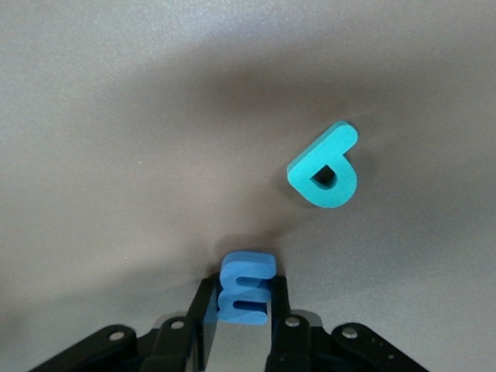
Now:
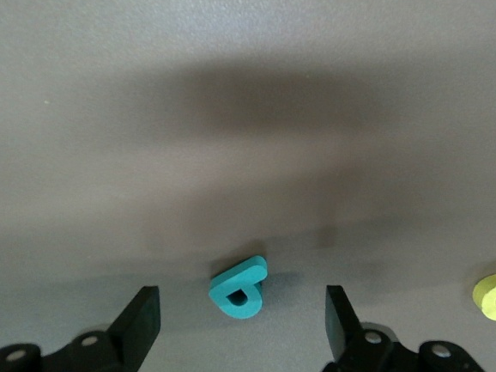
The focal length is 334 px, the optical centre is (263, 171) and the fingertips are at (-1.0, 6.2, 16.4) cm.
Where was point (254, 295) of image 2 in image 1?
[345, 170]
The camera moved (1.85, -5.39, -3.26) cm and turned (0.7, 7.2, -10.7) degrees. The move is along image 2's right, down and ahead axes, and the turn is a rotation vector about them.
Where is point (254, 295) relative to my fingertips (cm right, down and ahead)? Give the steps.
Same point in image 1: (345, 170)
Lens distortion: small
Corrected for the turn = (345, 170) rotated by (-0.7, -7.2, 10.7) degrees = (300, 185)
Disparity in y = 185 - 295 = -110 px
Pixels from centre = 185 - 171 = 14 px
Depth = (focal length · move down - pixels from centre · move ahead) / disparity = (334 · (-5.39) - 14 · (-3.26)) / (-110) = (-1800.26 - (-45.64)) / (-110) = -1754.62 / (-110) = 16.0 cm
Right of the camera = (x - centre x) · depth / focal length = (254 - 263) · 16.0 / 334 = -0.4 cm
Down from the camera = (y - centre y) · depth / focal length = (295 - 171) · 16.0 / 334 = 5.9 cm
Offset = (right, down, depth) - fingertips = (-0.4, 5.9, 16.0) - (-1.0, 6.2, 16.4) = (0.6, -0.3, -0.4) cm
If I closed now, would that point be between the fingertips? yes
